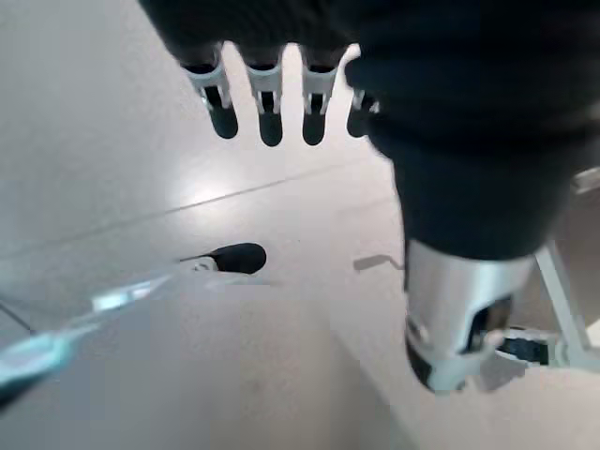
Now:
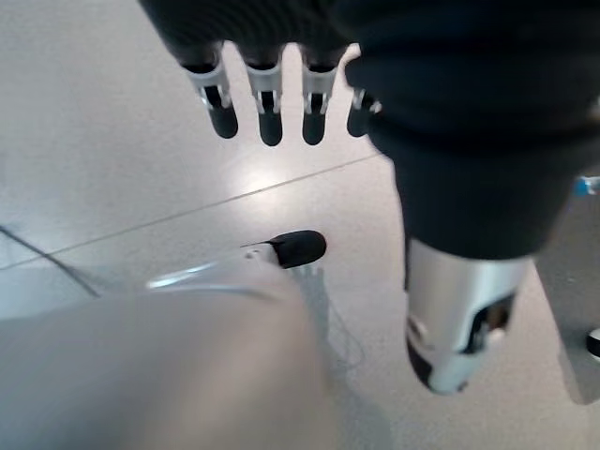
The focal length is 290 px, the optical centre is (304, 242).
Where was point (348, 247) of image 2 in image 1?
[288, 261]
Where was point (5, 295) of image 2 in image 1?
out of view
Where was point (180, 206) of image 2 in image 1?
[112, 218]
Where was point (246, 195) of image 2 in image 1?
[187, 207]
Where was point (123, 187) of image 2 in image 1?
[47, 196]
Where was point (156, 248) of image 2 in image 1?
[83, 263]
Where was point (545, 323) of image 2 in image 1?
hidden
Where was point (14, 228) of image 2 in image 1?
out of view
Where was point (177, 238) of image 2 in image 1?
[108, 252]
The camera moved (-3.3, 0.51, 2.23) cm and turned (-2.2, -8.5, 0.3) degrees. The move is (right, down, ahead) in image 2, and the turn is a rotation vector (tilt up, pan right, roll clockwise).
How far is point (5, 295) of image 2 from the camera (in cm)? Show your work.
Match in image 1: out of view, so can't triangulate
Depth ≈ 56.7 cm
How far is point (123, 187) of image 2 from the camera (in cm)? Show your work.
Match in image 1: (47, 196)
Lens distortion: small
With the camera's turn undone = (47, 196) rotated by (2.2, 8.5, -0.3) degrees = (114, 191)
Shift in x = 114 - 123 = -9 px, too small to triangulate
Depth ≈ 59.0 cm
